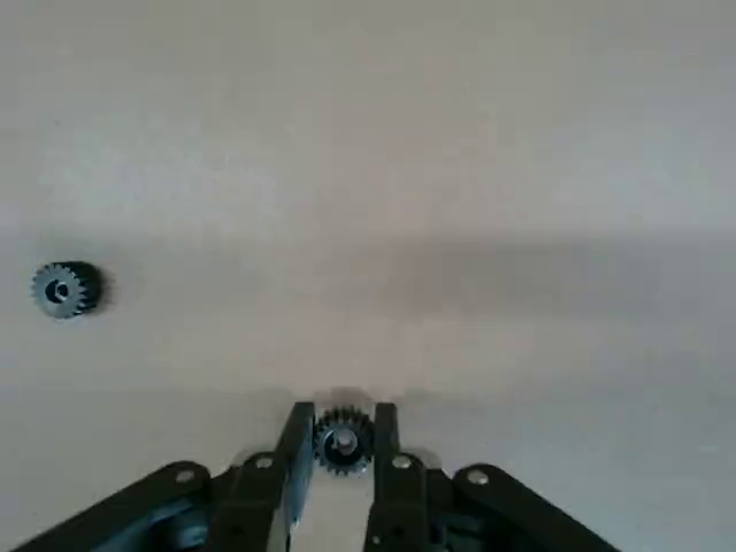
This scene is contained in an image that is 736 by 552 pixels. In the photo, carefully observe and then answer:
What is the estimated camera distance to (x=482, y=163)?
0.168 metres

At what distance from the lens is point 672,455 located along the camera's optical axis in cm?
18.0

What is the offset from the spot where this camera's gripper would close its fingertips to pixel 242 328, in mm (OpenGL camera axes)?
(-43, 32, -23)

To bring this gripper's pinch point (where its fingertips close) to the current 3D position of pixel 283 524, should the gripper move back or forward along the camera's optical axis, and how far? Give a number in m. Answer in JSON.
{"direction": "back", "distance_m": 0.051}

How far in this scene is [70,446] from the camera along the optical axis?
0.615 ft

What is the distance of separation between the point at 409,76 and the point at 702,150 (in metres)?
0.112

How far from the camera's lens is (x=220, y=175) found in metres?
0.171

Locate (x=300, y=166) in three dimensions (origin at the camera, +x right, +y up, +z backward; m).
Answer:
(-0.026, 0.044, -0.170)

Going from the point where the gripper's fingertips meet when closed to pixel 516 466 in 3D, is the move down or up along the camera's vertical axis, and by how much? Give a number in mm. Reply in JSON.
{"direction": "down", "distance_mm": 25}

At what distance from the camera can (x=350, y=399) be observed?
18.1cm

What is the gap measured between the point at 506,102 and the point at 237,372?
0.148 m

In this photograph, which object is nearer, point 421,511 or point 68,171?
point 421,511

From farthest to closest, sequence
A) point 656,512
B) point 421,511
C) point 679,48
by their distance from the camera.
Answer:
1. point 656,512
2. point 679,48
3. point 421,511

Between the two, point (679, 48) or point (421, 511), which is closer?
point (421, 511)

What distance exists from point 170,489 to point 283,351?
0.084 m

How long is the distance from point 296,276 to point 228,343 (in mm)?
39

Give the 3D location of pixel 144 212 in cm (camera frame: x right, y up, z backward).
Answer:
(-8.8, 2.8, -17.4)

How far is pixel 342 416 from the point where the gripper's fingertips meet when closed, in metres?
0.004

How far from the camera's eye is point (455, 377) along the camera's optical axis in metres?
0.178

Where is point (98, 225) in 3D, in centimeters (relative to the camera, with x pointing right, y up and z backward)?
(-10.8, 2.2, -17.5)

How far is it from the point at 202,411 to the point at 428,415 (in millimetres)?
93

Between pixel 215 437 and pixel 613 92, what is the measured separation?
20.6 centimetres

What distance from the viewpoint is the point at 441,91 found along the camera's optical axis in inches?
6.49

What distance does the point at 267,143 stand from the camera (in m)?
0.169

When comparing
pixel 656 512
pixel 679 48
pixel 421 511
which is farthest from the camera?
pixel 656 512

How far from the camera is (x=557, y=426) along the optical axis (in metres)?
0.180
